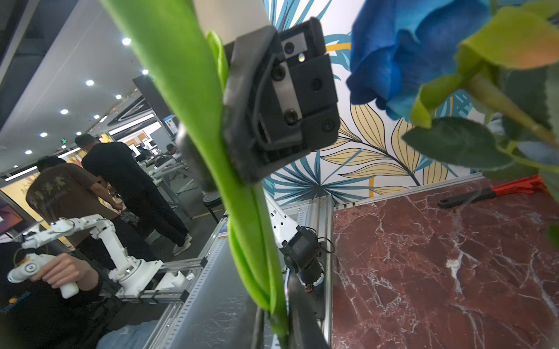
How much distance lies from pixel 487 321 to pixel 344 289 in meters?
0.234

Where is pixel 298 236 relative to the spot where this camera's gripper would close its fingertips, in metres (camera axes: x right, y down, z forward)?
(0.055, 0.087, 0.353)

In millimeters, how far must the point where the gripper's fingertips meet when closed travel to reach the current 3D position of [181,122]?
83

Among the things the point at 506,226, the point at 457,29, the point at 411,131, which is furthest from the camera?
the point at 506,226

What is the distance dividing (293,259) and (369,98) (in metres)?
0.398

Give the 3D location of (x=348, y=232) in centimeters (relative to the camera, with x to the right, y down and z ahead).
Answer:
(22.0, 17.0, 58.6)

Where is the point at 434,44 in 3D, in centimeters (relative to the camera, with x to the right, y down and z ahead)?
(6.0, -4.4, 7.3)

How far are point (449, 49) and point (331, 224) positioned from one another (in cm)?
62.3

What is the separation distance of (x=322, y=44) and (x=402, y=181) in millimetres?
686

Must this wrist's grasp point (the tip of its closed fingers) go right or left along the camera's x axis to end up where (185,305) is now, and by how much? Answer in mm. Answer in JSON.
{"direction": "left", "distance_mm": 306}

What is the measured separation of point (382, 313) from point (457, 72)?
0.459m

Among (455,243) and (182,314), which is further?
(182,314)

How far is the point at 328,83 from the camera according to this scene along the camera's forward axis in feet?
0.370

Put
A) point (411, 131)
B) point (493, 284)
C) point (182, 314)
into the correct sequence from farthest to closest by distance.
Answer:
point (182, 314), point (493, 284), point (411, 131)

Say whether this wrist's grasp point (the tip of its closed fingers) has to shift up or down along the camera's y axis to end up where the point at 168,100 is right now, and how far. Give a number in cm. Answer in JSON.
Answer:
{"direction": "up", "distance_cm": 6.5}

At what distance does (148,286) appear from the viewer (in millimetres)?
859

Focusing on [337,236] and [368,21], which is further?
[337,236]

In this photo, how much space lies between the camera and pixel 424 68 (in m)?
0.079

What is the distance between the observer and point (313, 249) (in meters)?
0.443

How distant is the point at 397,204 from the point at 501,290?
26.6 centimetres

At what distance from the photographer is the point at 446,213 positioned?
48.7 cm

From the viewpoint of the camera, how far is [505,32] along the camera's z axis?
63mm

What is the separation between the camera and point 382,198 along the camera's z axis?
0.631 metres

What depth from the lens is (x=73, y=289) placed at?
0.640m

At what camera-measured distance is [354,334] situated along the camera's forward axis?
0.387 m

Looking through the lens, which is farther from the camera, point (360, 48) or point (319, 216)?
point (319, 216)

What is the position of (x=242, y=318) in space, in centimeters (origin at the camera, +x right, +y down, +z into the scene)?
(-1.1, 4.8, 6.9)
